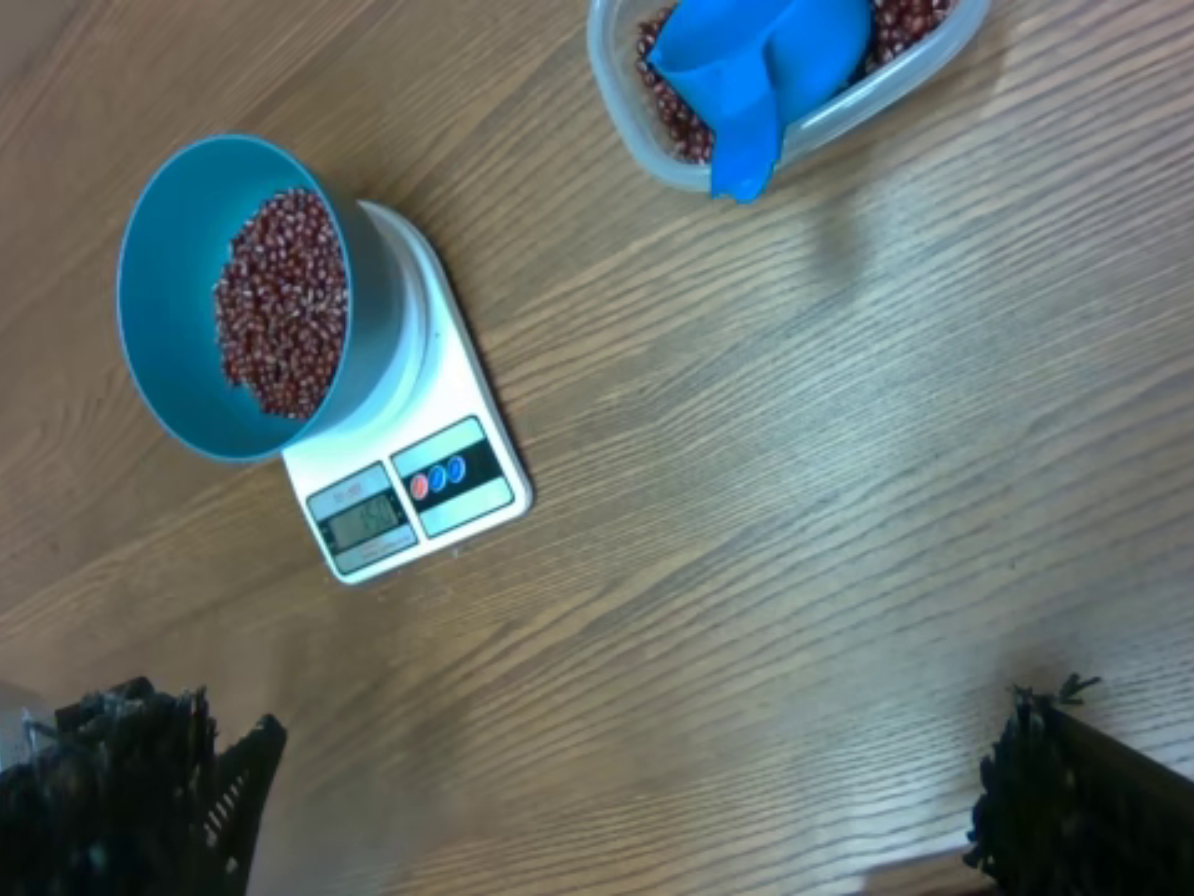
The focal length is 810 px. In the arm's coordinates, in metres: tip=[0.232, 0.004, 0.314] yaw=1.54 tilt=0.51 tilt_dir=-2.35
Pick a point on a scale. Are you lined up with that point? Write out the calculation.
Scale: pixel (409, 481)
Going straight down, the gripper lands at: (865, 460)
Offset right in the image ≈ -0.257 m
Offset up in the image ≈ -0.024 m
Image right, in the arm's axes = (cos(yaw), sin(yaw)) = (cos(1.54), sin(1.54)) = (0.031, 1.000)
Image up, in the arm's axes = (-sin(yaw), cos(yaw)) = (-1.000, 0.031)
Move = offset right × image right + offset up × image up = -0.257 × (0.031, 1.000) + (-0.024) × (-1.000, 0.031) = (0.016, -0.258) m
Target = tip + move = (0.232, 0.004) + (0.016, -0.258) = (0.248, -0.254) m
Distance to move = √(0.016² + (-0.258)²) = 0.258 m
Lined up (within 0.02 m)? 0.258 ≥ 0.02, so no
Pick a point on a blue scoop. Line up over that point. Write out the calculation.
Blue scoop: pixel (757, 58)
Going straight down, the gripper lands at: (865, 460)
Offset right in the image ≈ -0.032 m
Offset up in the image ≈ 0.155 m
Image right, in the arm's axes = (cos(yaw), sin(yaw)) = (cos(1.54), sin(1.54)) = (0.031, 1.000)
Image up, in the arm's axes = (-sin(yaw), cos(yaw)) = (-1.000, 0.031)
Move = offset right × image right + offset up × image up = -0.032 × (0.031, 1.000) + 0.155 × (-1.000, 0.031) = (-0.156, -0.027) m
Target = tip + move = (0.232, 0.004) + (-0.156, -0.027) = (0.076, -0.023) m
Distance to move = √((-0.156)² + (-0.027)²) = 0.158 m
Lined up already (within 0.02 m)? 0.158 ≥ 0.02, so no
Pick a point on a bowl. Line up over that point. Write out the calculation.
Bowl: pixel (210, 187)
Going straight down, the gripper lands at: (865, 460)
Offset right in the image ≈ -0.344 m
Offset up in the image ≈ 0.142 m
Image right, in the arm's axes = (cos(yaw), sin(yaw)) = (cos(1.54), sin(1.54)) = (0.031, 1.000)
Image up, in the arm's axes = (-sin(yaw), cos(yaw)) = (-1.000, 0.031)
Move = offset right × image right + offset up × image up = -0.344 × (0.031, 1.000) + 0.142 × (-1.000, 0.031) = (-0.153, -0.340) m
Target = tip + move = (0.232, 0.004) + (-0.153, -0.340) = (0.079, -0.336) m
Distance to move = √((-0.153)² + (-0.340)²) = 0.373 m
Lined up already (within 0.02 m)? 0.373 ≥ 0.02, so no
